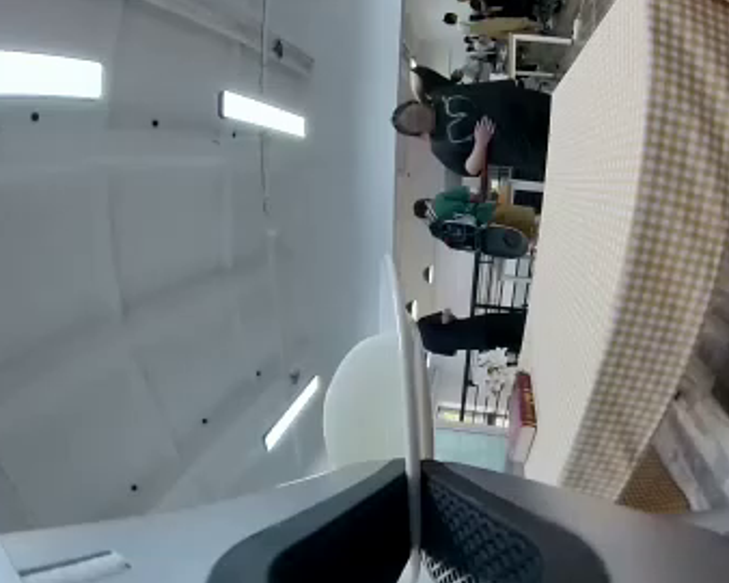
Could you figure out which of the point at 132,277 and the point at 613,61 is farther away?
The point at 132,277
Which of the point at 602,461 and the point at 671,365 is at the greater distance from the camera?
The point at 602,461
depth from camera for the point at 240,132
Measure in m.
Approx. 3.36 meters
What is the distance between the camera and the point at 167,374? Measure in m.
Approx. 2.91 meters
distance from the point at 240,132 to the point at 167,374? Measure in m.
Approx. 2.59 meters
